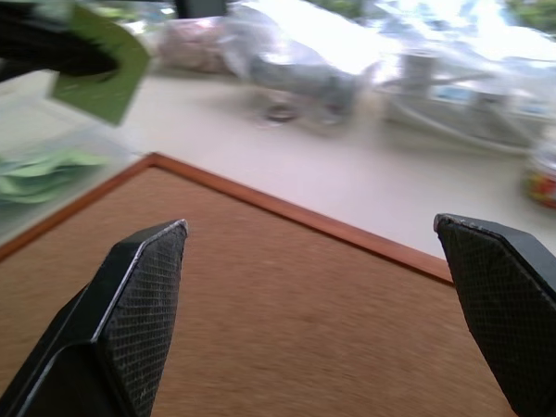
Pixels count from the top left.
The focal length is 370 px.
### Distance of the spot at column 278, row 18 from the lens?
[A] 155.3 centimetres
[B] 45.2 centimetres
[C] 83.8 centimetres
[B]

### Estimate the distance from the camera to the spot at column 226, row 186.
[A] 15.1 centimetres
[B] 32.4 centimetres
[C] 7.1 centimetres
[D] 69.1 centimetres
[B]

### Quick check: how far is the spot at column 226, row 186 from the spot at column 278, row 18?
[A] 12.4 centimetres
[B] 25.6 centimetres
[C] 53.0 centimetres
[D] 109.7 centimetres
[B]

### What's the distance from my viewpoint to the spot at column 399, row 401?
[A] 28.9 centimetres
[B] 19.2 centimetres
[B]

### What's the distance between the spot at column 399, row 401 and the spot at column 138, row 64?
[A] 15.0 centimetres
[B] 29.6 centimetres
[C] 7.6 centimetres
[B]

### Camera distance of the spot at column 208, row 192?
[A] 7.3 centimetres
[B] 33.7 centimetres
[C] 15.6 centimetres
[D] 3.4 centimetres
[B]

### In this picture, how far from the camera is the spot at column 138, row 64?
[A] 295.2 centimetres
[B] 28.8 centimetres
[C] 62.6 centimetres
[D] 135.9 centimetres
[B]

